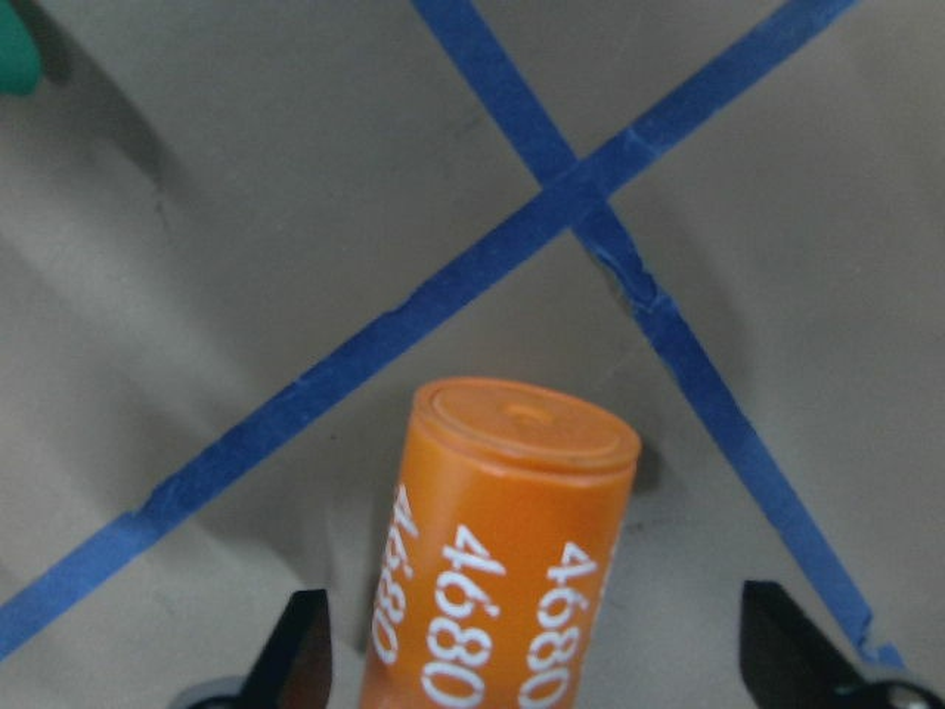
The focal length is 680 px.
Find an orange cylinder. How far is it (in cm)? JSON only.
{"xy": [517, 471], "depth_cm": 12.4}
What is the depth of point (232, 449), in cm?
15.4
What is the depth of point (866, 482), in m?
0.182
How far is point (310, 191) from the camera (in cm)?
14.3
